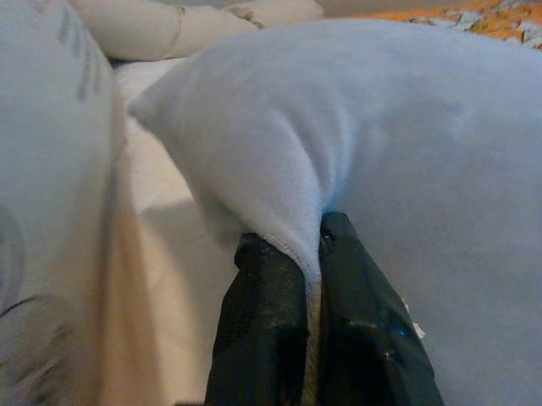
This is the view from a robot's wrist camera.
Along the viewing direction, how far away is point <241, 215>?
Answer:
I'd estimate 8.4 cm.
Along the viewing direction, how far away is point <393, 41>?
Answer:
I'd estimate 14.3 cm.
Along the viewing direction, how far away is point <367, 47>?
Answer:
I'd estimate 13.8 cm.
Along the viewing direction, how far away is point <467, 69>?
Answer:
I'd estimate 13.1 cm.
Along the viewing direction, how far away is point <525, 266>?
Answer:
I'd estimate 8.4 cm.
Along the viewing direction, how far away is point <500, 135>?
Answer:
I'd estimate 11.0 cm.
